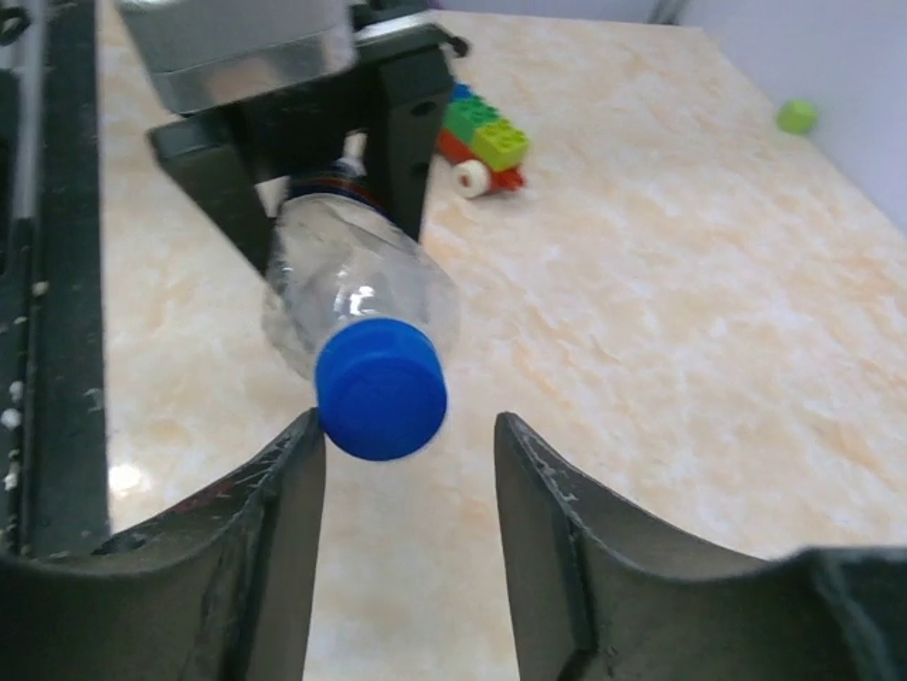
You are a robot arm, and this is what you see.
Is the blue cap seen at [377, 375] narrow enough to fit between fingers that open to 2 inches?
Yep.
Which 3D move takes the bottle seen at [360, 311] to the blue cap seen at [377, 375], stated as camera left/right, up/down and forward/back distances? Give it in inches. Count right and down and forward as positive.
(0.2, 0.6, -0.8)
